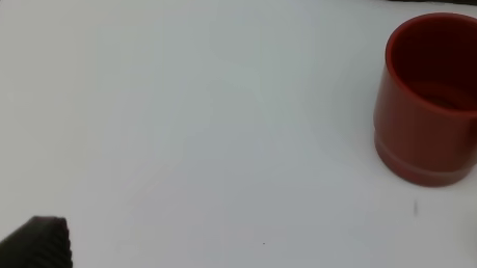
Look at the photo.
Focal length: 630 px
**Work out how far left or right the cup at (x=453, y=81) is from the claw.**
Maybe 12.9 cm right.

**Would the hand remain short of the cup at (x=453, y=81) following a 13 cm forward move along its axis?**
yes

